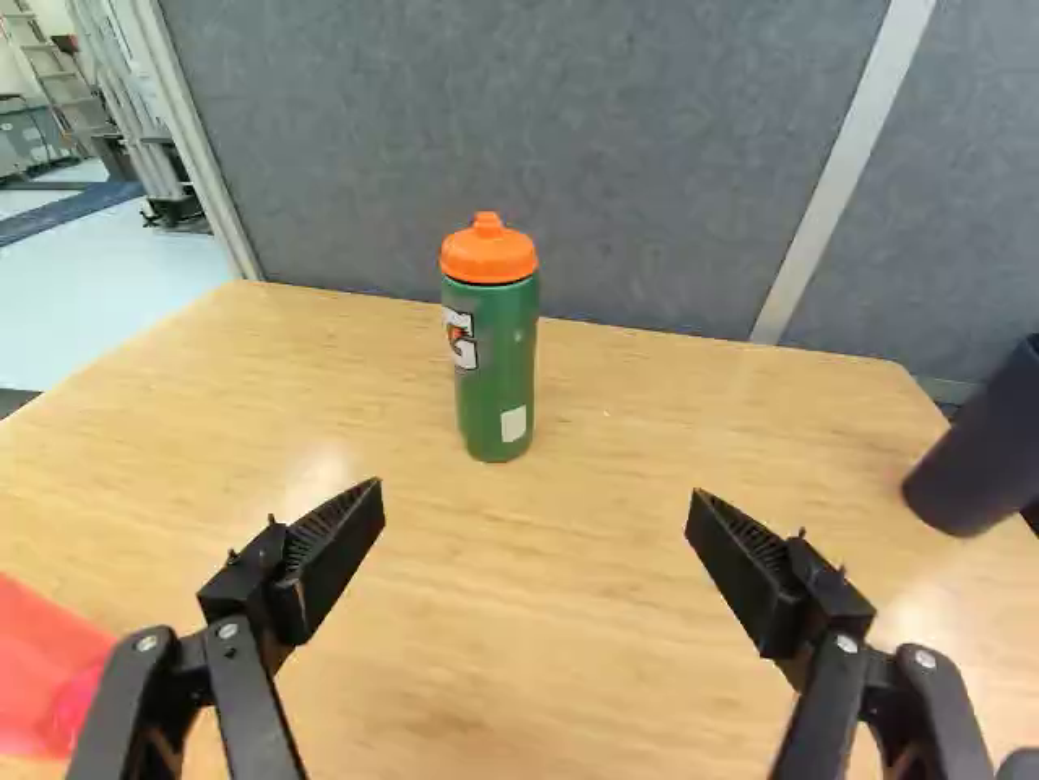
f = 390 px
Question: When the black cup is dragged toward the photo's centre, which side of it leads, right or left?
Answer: left

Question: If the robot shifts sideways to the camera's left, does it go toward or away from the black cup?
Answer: away from

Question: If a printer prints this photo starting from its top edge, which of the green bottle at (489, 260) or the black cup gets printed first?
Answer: the green bottle

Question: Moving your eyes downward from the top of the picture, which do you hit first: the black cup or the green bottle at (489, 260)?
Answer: the green bottle

